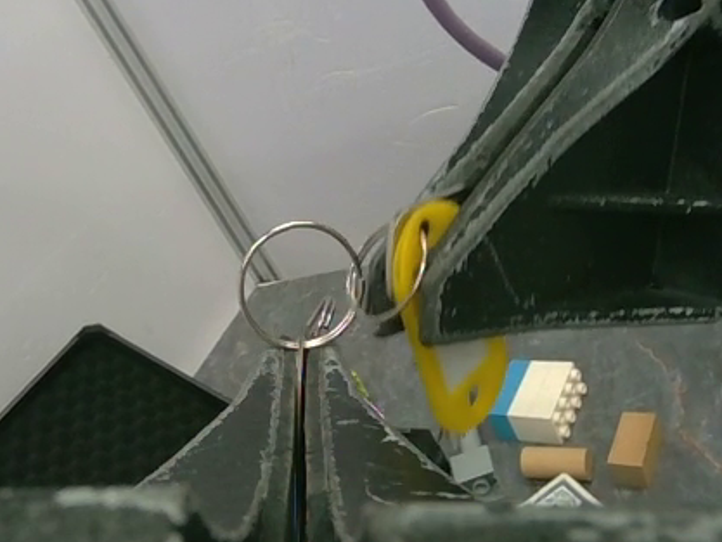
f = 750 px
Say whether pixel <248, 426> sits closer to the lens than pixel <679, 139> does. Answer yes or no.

yes

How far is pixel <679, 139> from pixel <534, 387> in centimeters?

They're about 48.8 cm apart.

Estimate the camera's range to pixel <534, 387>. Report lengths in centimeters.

Pixel <534, 387> sits about 62.8 cm away.

